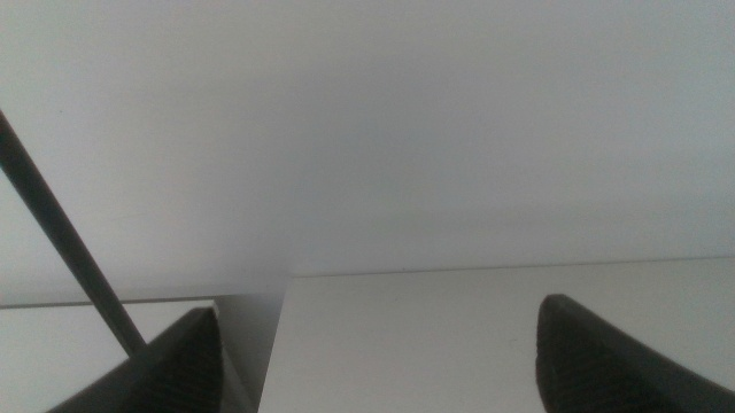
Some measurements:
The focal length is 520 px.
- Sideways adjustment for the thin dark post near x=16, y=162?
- 0.209 m left
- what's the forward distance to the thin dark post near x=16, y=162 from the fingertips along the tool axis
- About 0.195 m
